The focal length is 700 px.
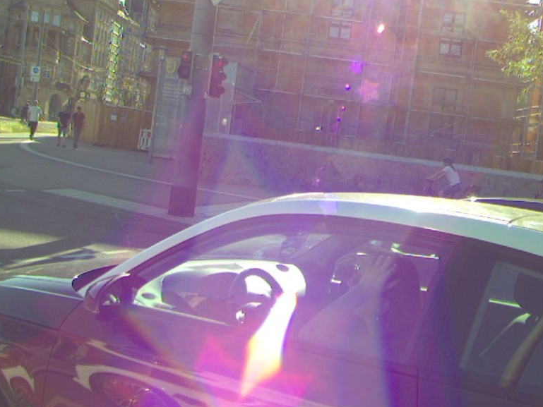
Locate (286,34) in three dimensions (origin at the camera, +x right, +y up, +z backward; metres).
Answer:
(0.84, 8.75, -36.97)

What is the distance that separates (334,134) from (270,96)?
4084 mm

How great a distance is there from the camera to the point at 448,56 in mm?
37261

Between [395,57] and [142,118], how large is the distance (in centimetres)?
1373

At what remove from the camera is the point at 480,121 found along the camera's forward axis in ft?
122

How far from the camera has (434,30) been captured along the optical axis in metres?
37.0

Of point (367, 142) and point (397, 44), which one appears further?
point (397, 44)

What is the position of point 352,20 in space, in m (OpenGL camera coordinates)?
(4.27, 9.14, -35.51)

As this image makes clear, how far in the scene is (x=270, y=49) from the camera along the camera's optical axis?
35992 mm

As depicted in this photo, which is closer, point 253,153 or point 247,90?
point 253,153

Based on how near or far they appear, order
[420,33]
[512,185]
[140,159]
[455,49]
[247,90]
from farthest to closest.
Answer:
[455,49]
[420,33]
[247,90]
[140,159]
[512,185]

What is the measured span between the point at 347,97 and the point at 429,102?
4885 millimetres

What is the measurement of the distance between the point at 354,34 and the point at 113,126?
13.4 m

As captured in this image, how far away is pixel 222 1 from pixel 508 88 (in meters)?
27.0

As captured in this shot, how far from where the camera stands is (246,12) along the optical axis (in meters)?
37.3

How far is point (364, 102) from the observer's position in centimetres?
3579

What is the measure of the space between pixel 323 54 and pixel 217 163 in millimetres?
16350

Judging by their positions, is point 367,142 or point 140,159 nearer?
point 140,159

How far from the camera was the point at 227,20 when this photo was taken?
3802 cm

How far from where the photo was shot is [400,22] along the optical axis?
3718cm

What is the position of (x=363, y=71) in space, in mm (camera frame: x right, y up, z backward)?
(4945, 6773, -36456)

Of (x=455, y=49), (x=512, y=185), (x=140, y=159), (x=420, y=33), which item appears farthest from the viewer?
(x=455, y=49)

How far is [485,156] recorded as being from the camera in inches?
1323
